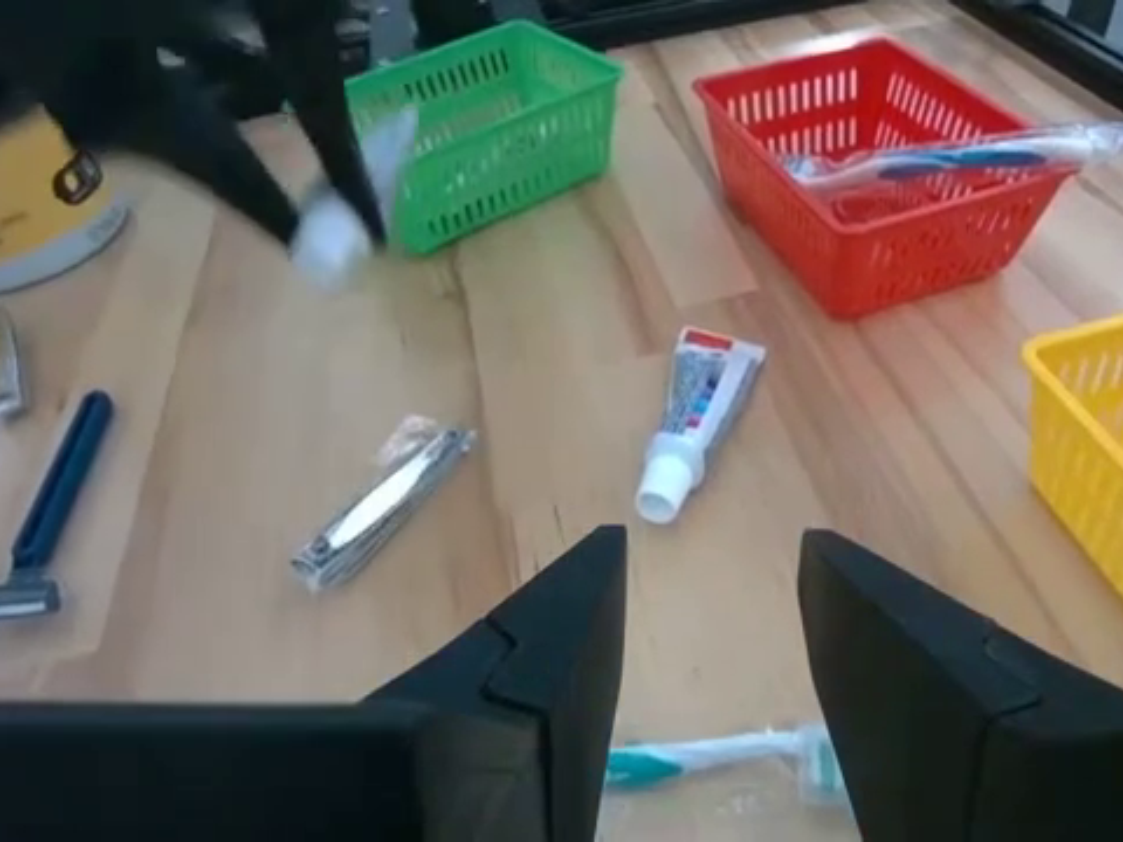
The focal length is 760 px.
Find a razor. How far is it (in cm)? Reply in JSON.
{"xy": [19, 597], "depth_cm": 25.2}
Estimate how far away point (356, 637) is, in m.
0.247
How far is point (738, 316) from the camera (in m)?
0.341
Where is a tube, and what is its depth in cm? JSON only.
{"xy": [717, 361], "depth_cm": 30.5}
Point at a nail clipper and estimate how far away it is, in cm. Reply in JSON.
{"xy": [338, 553], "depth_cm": 25.7}
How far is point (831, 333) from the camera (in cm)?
32.8
